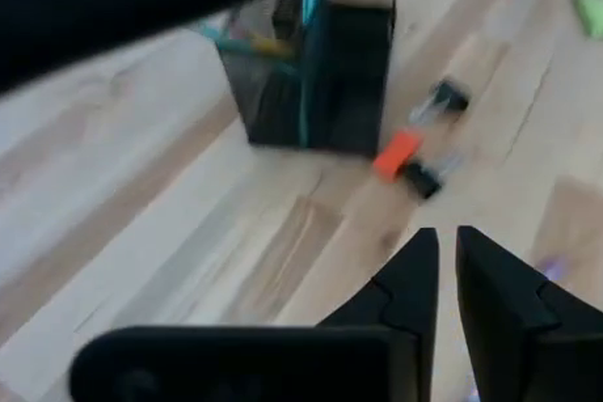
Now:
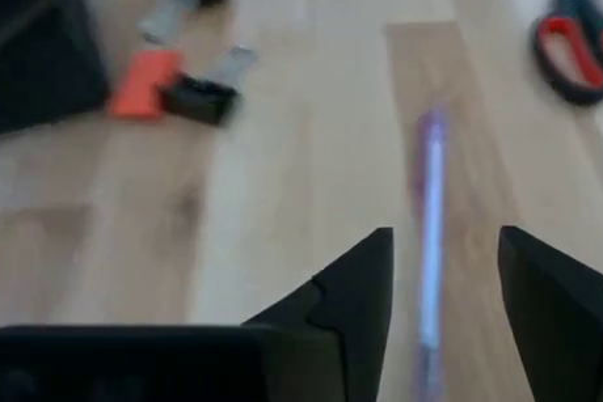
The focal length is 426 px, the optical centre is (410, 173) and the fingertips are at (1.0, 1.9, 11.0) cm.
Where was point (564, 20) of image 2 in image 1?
out of view
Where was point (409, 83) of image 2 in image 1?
[552, 230]
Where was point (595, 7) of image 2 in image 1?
out of view
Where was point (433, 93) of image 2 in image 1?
[565, 245]
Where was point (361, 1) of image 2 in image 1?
[551, 149]
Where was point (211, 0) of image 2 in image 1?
[455, 111]
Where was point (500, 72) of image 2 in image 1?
out of view
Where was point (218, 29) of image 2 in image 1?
[451, 128]
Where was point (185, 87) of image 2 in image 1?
[416, 168]
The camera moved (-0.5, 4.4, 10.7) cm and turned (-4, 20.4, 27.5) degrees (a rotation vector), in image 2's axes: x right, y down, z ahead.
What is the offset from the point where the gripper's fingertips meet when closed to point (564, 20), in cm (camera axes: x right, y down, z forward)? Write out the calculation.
In image 1: out of view, so can't triangulate
Estimated depth: about 25.8 cm
Right of the camera: about 9.4 cm
Down from the camera: about -9.4 cm
Offset = (right, down, depth) - fingertips = (9.4, -9.4, 25.8) - (1.0, 1.9, 11.0) = (8.4, -11.3, 14.8) cm
Is that point where the fingertips would close? no
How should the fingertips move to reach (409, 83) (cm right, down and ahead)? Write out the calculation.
In image 1: (552, 230)
Lens distortion: small
Corrected for the turn = (552, 230) rotated by (4, -20.4, -27.5) degrees = (403, 165)
Shift in y = 165 - 83 = 82 px
Pixels from centre = 165 - 173 = -8 px
Depth = (focal length * move down - pixels from centre * move ahead) / shift = (426 * 4.4 - (-8) * 10.7) / 82 = (1874.4 - (-85.6)) / 82 = 1960 / 82 = 23.9 cm
Right of the camera = (x - centre x) * depth / focal length = (409 - 410) * 23.9 / 426 = -0.1 cm
Down from the camera = (y - centre y) * depth / focal length = (83 - 173) * 23.9 / 426 = -5.0 cm
Offset = (right, down, depth) - fingertips = (-0.1, -5.0, 23.9) - (1.0, 1.9, 11.0) = (-1.1, -6.9, 12.9) cm
Is that point where the fingertips would close? no
